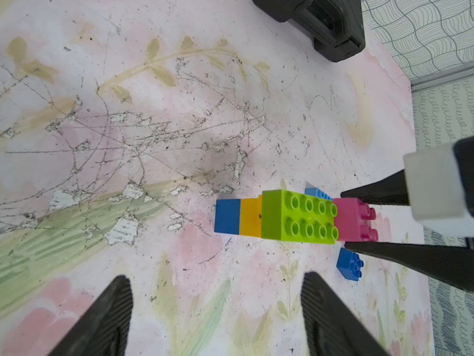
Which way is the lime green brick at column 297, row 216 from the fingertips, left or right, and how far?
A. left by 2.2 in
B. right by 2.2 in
B
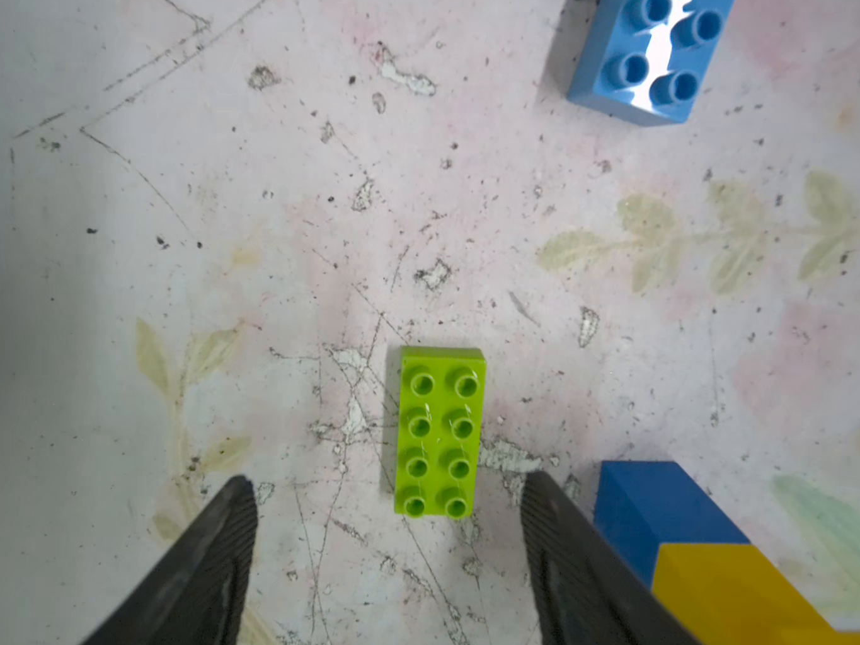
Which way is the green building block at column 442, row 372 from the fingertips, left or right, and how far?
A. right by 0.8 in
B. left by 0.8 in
A
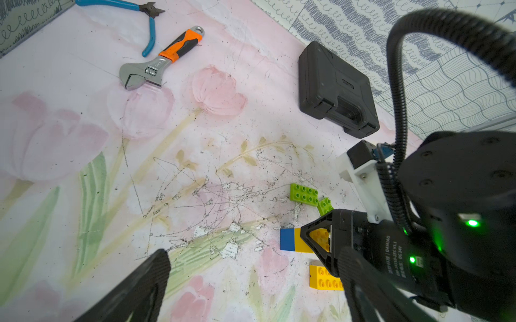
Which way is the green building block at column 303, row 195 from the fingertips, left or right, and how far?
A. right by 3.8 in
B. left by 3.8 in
A
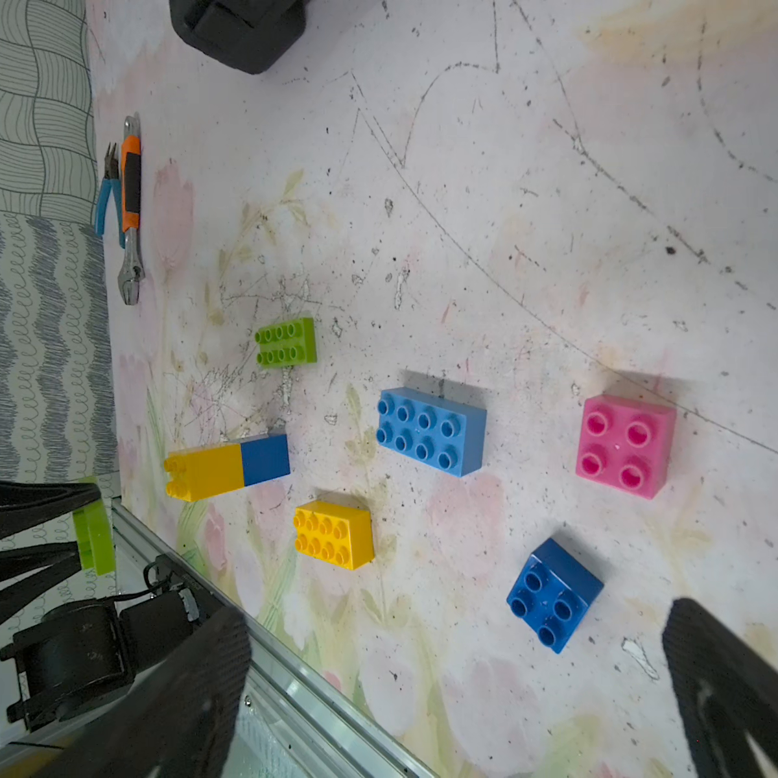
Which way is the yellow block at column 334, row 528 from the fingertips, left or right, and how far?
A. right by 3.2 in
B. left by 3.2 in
B
